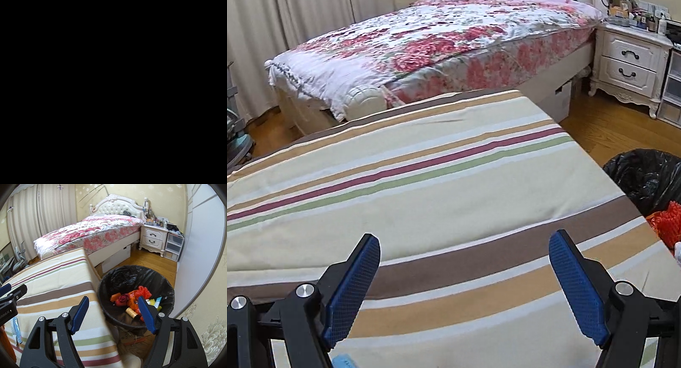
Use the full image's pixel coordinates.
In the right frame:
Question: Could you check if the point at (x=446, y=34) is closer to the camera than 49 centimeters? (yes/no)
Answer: No

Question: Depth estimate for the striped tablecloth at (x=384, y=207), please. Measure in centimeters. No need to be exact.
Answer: I'd estimate 25 centimeters.

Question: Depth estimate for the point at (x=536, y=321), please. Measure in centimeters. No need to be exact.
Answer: I'd say 16 centimeters.

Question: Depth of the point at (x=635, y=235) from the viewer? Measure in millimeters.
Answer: Looks like 185 millimeters.

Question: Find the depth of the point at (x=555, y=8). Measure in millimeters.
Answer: About 1159 millimeters.

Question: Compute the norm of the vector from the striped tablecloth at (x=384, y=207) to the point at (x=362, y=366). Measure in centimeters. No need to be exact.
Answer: Roughly 15 centimeters.

